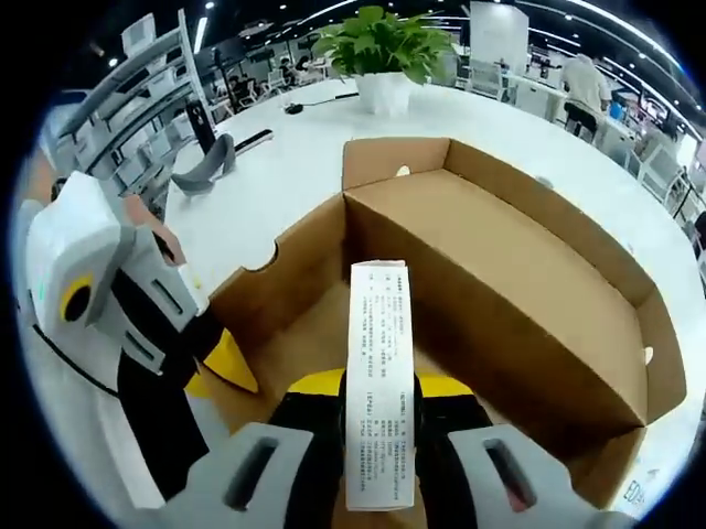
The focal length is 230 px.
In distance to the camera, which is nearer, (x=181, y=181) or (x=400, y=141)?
(x=400, y=141)

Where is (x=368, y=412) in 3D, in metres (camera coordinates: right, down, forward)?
(-0.001, 0.057, 0.080)

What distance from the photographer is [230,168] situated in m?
0.430

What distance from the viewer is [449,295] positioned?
0.137m

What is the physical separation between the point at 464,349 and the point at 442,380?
0.225 ft

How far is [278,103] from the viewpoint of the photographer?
869mm

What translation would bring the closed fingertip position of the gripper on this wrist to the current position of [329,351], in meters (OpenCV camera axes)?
(-0.046, 0.014, 0.062)

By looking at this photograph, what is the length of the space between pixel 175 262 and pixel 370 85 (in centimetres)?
58.7

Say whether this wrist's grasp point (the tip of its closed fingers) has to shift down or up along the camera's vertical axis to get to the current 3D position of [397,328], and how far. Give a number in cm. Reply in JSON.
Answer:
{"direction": "up", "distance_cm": 2.9}

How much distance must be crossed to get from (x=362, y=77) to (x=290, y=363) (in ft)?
2.018

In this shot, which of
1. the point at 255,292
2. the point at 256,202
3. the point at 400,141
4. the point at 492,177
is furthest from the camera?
the point at 256,202

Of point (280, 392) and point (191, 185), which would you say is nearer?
point (280, 392)

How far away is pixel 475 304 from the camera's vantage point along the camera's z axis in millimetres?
124

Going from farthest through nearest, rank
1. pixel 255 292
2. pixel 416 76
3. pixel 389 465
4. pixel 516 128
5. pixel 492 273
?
1. pixel 516 128
2. pixel 416 76
3. pixel 255 292
4. pixel 492 273
5. pixel 389 465

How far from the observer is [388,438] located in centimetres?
7.4

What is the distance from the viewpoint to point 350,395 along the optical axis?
0.084m

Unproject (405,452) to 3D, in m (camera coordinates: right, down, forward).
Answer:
(0.014, 0.071, 0.070)

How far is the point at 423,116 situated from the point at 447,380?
613mm

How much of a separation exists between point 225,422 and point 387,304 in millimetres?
112

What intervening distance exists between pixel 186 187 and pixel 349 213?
43.9cm

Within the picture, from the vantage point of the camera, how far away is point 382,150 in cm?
17.1

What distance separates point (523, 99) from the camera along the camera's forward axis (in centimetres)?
175.7

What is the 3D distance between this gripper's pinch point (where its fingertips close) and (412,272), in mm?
61

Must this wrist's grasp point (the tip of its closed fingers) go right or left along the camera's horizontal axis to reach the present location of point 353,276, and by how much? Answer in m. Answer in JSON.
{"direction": "left", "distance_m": 0.019}

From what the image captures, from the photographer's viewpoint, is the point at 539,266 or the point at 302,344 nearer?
the point at 539,266

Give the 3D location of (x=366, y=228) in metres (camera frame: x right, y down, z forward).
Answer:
(-0.003, -0.029, 0.167)

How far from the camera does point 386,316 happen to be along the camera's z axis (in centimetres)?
10.2
